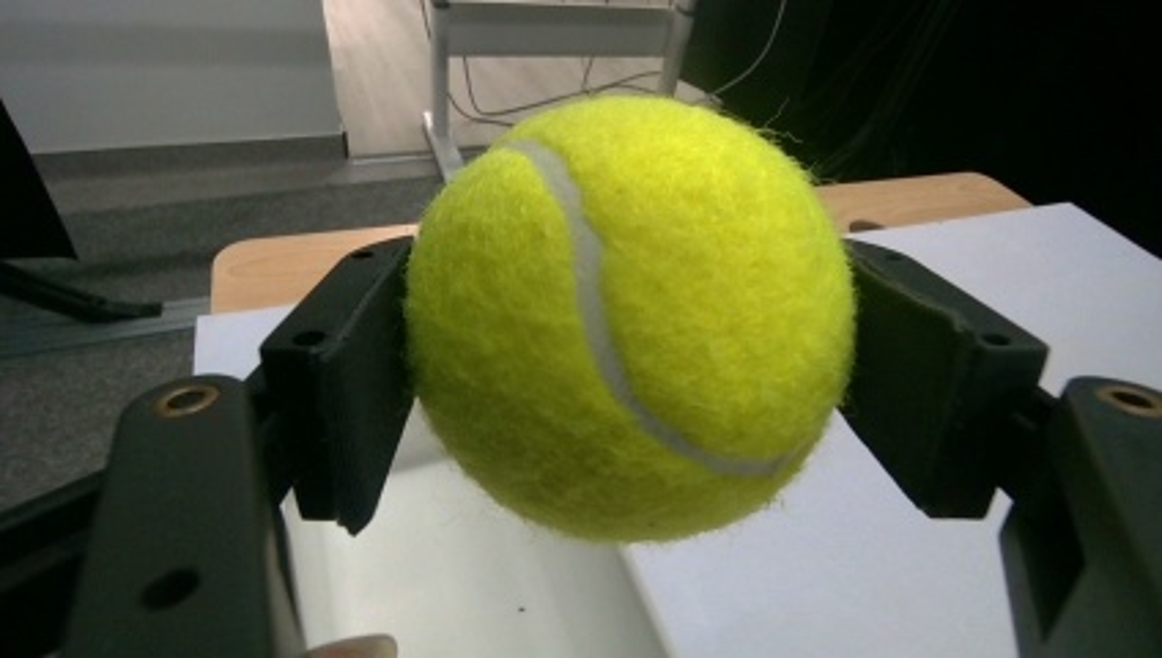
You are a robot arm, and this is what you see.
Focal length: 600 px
**Before the grasp: does the tennis ball located at x=631, y=308 fit within a 100 millimeters grip aperture? Answer yes or no.**
yes

